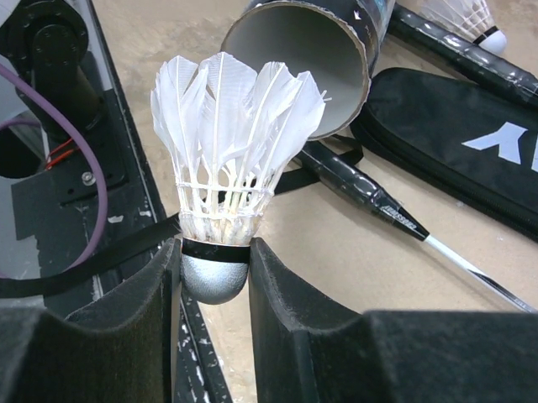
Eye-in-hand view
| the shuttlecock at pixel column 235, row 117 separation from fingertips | 6 cm. |
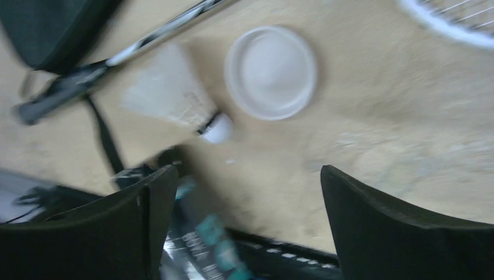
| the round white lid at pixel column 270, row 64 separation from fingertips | 8 cm. |
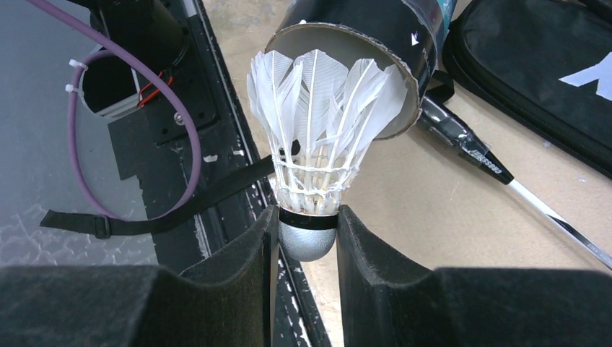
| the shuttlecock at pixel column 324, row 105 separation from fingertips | 5 cm. |
